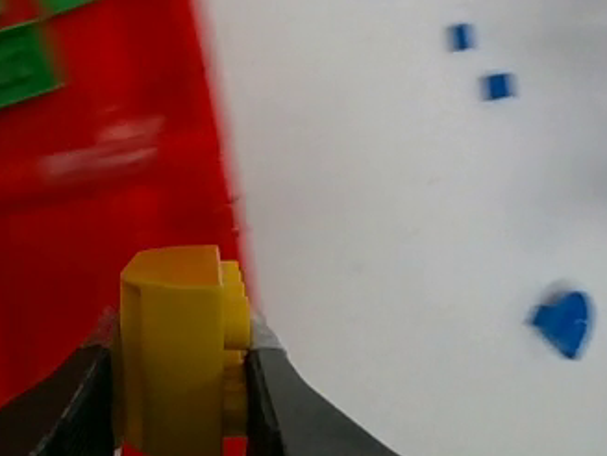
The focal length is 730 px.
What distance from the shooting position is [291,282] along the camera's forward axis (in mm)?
412

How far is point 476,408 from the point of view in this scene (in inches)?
19.07

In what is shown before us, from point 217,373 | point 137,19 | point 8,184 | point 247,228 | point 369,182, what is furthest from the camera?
point 369,182

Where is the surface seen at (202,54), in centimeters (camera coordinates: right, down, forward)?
(-4.4, -7.4, 31.0)

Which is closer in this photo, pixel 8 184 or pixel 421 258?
pixel 8 184

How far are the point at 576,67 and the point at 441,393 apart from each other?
243 millimetres

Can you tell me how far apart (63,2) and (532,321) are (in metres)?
0.36

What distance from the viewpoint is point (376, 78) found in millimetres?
439

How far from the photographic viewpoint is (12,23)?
1.063 ft

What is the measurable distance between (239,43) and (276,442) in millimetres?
332

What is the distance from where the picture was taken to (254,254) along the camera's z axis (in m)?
0.40

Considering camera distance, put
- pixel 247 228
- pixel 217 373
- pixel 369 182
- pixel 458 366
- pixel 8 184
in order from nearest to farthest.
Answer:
pixel 217 373
pixel 8 184
pixel 247 228
pixel 369 182
pixel 458 366

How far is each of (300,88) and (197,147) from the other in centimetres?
11.5

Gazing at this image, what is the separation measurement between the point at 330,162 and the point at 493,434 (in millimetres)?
217

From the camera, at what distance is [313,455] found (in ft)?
0.27

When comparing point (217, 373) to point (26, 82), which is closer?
point (217, 373)

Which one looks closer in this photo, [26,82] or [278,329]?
[26,82]

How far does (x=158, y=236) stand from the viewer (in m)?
0.36

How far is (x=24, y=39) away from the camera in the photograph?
32.3 cm

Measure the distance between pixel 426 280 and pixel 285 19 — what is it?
0.18 metres

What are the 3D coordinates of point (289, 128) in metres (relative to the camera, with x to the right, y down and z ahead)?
(-0.009, -0.055, 0.410)

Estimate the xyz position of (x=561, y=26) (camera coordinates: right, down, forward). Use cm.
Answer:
(17.2, -13.5, 51.6)

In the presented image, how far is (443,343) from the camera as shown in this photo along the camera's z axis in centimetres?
46.9
